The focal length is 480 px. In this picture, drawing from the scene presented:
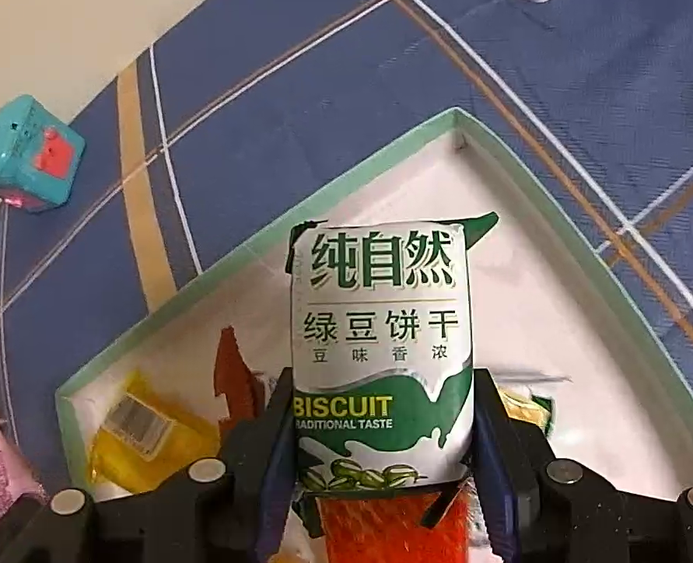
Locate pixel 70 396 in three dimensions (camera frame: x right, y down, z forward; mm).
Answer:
(-175, 75, 260)

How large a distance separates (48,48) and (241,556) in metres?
0.47

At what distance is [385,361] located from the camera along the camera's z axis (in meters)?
0.10

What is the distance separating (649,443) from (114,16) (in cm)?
50.3

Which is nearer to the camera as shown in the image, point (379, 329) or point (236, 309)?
point (379, 329)

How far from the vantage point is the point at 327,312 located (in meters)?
0.10

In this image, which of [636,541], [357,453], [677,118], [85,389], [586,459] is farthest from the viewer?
[85,389]

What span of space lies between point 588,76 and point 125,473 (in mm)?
310

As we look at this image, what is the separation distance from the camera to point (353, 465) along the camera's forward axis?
0.315ft

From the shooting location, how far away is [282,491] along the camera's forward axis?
0.288 feet

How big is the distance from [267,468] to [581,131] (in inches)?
8.19

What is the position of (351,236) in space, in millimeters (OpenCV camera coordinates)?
(1, -10, 106)

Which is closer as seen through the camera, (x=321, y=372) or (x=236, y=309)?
(x=321, y=372)

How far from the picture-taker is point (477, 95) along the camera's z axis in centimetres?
23.5

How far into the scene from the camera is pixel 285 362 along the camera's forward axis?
0.758 ft

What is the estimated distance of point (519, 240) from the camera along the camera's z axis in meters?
0.20

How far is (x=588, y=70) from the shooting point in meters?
0.21

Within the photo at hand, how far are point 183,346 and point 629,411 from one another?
0.23 meters

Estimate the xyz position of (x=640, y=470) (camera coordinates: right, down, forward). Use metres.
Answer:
(0.115, 0.078, 0.153)

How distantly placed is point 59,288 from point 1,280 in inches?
5.01

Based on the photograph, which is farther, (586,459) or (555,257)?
(555,257)

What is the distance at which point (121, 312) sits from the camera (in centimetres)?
29.1

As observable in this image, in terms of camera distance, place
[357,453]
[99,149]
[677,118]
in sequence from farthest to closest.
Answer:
[99,149] → [677,118] → [357,453]
